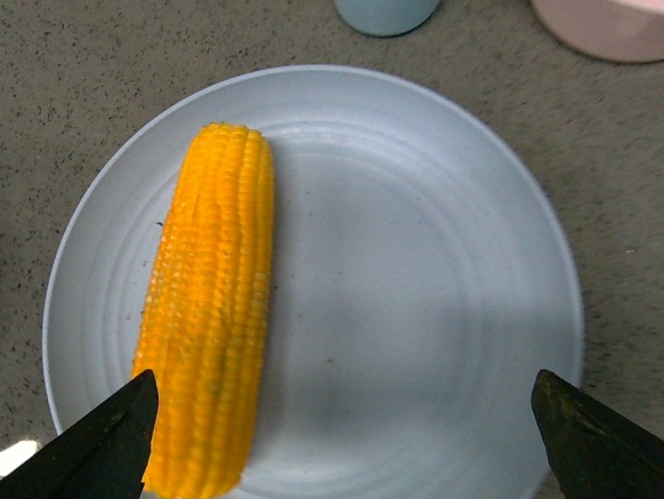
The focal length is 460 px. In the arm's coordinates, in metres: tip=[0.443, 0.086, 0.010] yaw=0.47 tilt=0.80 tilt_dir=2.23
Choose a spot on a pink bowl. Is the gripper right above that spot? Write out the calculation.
Pink bowl: at (599, 33)
Going straight down, the gripper lands at: (359, 391)
Offset right in the image ≈ 0.110 m
Offset up in the image ≈ 0.155 m
Image right, in the arm's axes = (cos(yaw), sin(yaw)) = (cos(0.47), sin(0.47)) = (0.892, 0.453)
Image up, in the arm's axes = (-sin(yaw), cos(yaw)) = (-0.453, 0.892)
Move = offset right × image right + offset up × image up = 0.110 × (0.892, 0.453) + 0.155 × (-0.453, 0.892) = (0.028, 0.188) m
Goal = tip + move = (0.443, 0.086) + (0.028, 0.188) = (0.471, 0.274) m
Distance to move = √(0.028² + 0.188²) = 0.190 m
Lined up (within 0.02 m)? 0.190 ≥ 0.02, so no
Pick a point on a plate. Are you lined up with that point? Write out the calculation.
Plate: at (427, 291)
Going straight down, the gripper lands at: (359, 391)
Offset right in the image ≈ 0.030 m
Offset up in the image ≈ 0.043 m
Image right, in the arm's axes = (cos(yaw), sin(yaw)) = (cos(0.47), sin(0.47)) = (0.892, 0.453)
Image up, in the arm's axes = (-sin(yaw), cos(yaw)) = (-0.453, 0.892)
Move = offset right × image right + offset up × image up = 0.030 × (0.892, 0.453) + 0.043 × (-0.453, 0.892) = (0.007, 0.052) m
Goal = tip + move = (0.443, 0.086) + (0.007, 0.052) = (0.450, 0.138) m
Distance to move = √(0.007² + 0.052²) = 0.052 m
Lined up (within 0.02 m)? 0.052 ≥ 0.02, so no
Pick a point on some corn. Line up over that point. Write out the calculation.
Corn: at (205, 305)
Going straight down, the gripper lands at: (359, 391)
Offset right in the image ≈ -0.055 m
Offset up in the image ≈ 0.030 m
Image right, in the arm's axes = (cos(yaw), sin(yaw)) = (cos(0.47), sin(0.47)) = (0.892, 0.453)
Image up, in the arm's axes = (-sin(yaw), cos(yaw)) = (-0.453, 0.892)
Move = offset right × image right + offset up × image up = -0.055 × (0.892, 0.453) + 0.030 × (-0.453, 0.892) = (-0.063, 0.002) m
Goal = tip + move = (0.443, 0.086) + (-0.063, 0.002) = (0.380, 0.088) m
Distance to move = √((-0.063)² + 0.002²) = 0.063 m
Already lined up (within 0.02 m)? 0.063 ≥ 0.02, so no
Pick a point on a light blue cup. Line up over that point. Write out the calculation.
Light blue cup: at (375, 17)
Going straight down, the gripper lands at: (359, 391)
Offset right in the image ≈ 0.012 m
Offset up in the image ≈ 0.177 m
Image right, in the arm's axes = (cos(yaw), sin(yaw)) = (cos(0.47), sin(0.47)) = (0.892, 0.453)
Image up, in the arm's axes = (-sin(yaw), cos(yaw)) = (-0.453, 0.892)
Move = offset right × image right + offset up × image up = 0.012 × (0.892, 0.453) + 0.177 × (-0.453, 0.892) = (-0.069, 0.163) m
Goal = tip + move = (0.443, 0.086) + (-0.069, 0.163) = (0.374, 0.249) m
Distance to move = √((-0.069)² + 0.163²) = 0.177 m
Already lined up (within 0.02 m)? 0.177 ≥ 0.02, so no
